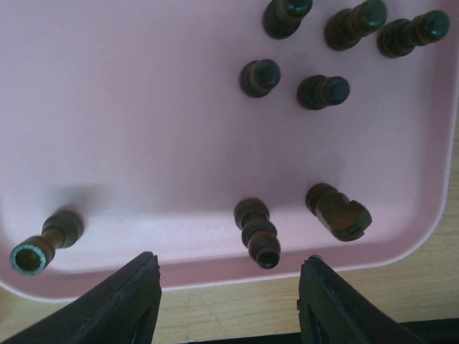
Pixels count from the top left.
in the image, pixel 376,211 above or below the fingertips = above
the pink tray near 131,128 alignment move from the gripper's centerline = left by 4.7 centimeters; up by 3.4 centimeters
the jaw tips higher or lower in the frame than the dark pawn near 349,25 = lower
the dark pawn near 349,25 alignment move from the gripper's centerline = right by 4.5 centimeters; up by 7.6 centimeters
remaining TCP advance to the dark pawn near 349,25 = 5.2 centimeters
